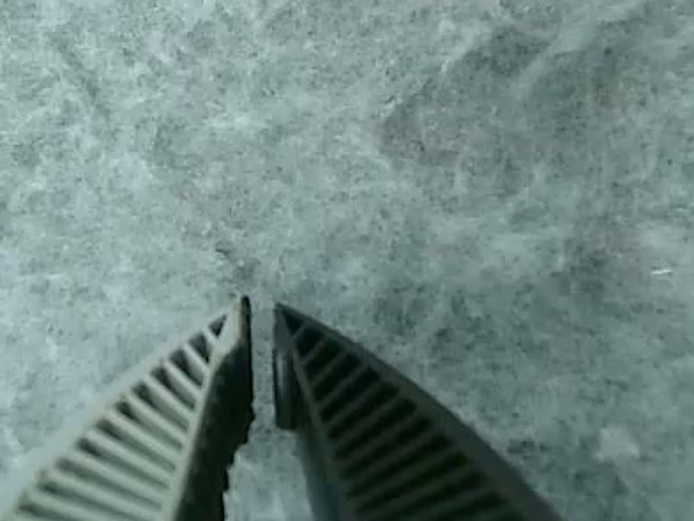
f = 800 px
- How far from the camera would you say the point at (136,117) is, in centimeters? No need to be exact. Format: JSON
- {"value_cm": 17}
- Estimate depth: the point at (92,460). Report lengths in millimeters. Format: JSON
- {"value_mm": 95}
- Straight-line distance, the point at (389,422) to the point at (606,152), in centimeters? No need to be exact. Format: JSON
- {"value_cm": 9}
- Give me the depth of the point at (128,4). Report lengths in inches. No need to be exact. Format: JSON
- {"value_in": 7}
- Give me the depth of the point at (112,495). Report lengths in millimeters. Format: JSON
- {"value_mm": 90}
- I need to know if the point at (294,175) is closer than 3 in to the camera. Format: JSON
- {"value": false}
